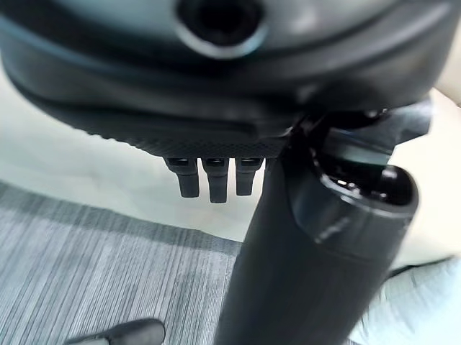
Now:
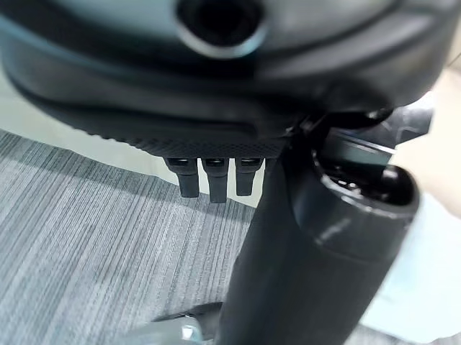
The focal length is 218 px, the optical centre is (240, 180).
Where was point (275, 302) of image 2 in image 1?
on the gripper
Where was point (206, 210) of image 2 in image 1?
hidden
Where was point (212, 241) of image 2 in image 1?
hidden
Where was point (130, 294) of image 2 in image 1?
out of view
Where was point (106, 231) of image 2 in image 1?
[149, 288]
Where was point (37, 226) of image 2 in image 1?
[79, 292]
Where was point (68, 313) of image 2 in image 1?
out of view
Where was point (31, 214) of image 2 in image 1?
[71, 280]
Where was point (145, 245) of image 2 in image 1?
[189, 297]
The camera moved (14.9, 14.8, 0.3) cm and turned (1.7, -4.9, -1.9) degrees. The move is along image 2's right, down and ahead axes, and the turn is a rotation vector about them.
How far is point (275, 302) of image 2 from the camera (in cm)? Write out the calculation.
Match in image 1: it moves with the camera, so can't triangulate
Estimated depth ≈ 7.6 cm
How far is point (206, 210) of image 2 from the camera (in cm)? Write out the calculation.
Match in image 1: hidden, so can't triangulate
Estimated depth ≈ 62.6 cm
